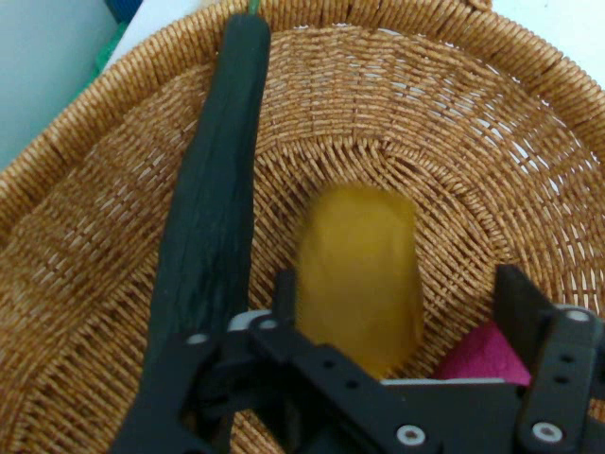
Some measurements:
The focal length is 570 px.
Is the separation between the spot at pixel (562, 234) and the camera under 10 cm?
No

Please report the distance between the lens and the wicker basket near (86, 132). Give it in centimetres.
23.8 cm

Which is the more faraway one, the purple vegetable near (477, 357) or the long dark cucumber near (213, 209)?
The purple vegetable

Can you tell how far the yellow-brown potato near (359, 274) is from the camera, in centimetres?
26.7 cm

